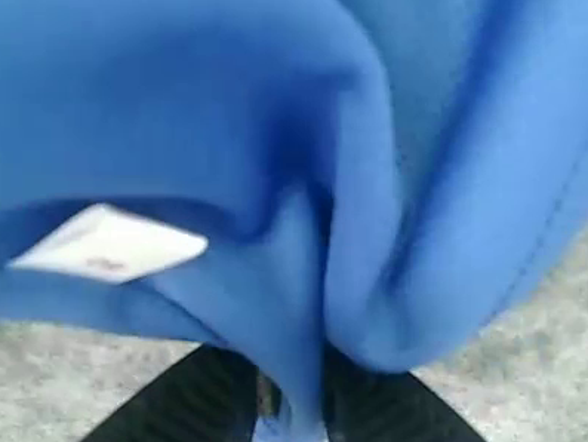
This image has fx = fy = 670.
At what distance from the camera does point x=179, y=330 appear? 11.5 cm
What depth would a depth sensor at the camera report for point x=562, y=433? 12.3 cm
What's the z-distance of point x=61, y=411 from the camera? 14.4 cm
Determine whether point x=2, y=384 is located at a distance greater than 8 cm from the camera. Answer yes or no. yes
